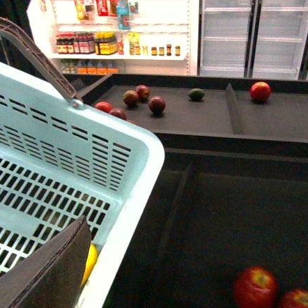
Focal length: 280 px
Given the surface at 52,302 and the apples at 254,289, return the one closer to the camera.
the surface at 52,302
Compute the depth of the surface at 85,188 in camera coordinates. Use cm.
approx. 47.8cm
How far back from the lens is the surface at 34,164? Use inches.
approx. 19.3in
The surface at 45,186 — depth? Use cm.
approx. 47.9cm
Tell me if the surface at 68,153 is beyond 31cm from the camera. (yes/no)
yes
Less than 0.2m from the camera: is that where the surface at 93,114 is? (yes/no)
no
